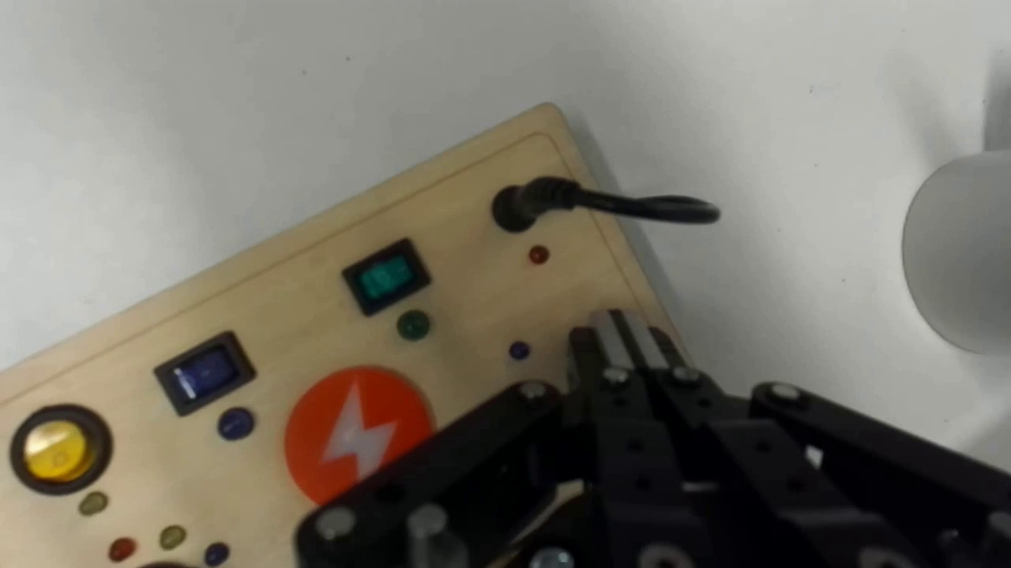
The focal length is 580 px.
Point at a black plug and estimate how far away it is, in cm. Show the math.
Position in the image: (517, 207)
Opposite edges: (491, 206), (692, 197)
Apparent size = √((692 - 491)² + (206 - 197)²) = 201 px
Actual size ≈ 6.0 cm
Depth = focal length · actual size / apparent size = 580 · 6.0 / 201 = 17.3 cm
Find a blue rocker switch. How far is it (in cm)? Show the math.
Position in the image: (204, 374)
Opposite edges: (166, 394), (243, 352)
Apparent size = √((243 - 166)² + (394 - 352)²) = 88 px
Actual size ≈ 2.2 cm
Depth = focal length · actual size / apparent size = 580 · 2.2 / 88 = 14.5 cm
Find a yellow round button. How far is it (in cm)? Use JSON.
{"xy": [60, 450], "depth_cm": 14.5}
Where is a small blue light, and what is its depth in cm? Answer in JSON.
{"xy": [518, 351], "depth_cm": 16.6}
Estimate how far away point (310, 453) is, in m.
0.155
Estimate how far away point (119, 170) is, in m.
0.178
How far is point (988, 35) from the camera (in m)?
0.236
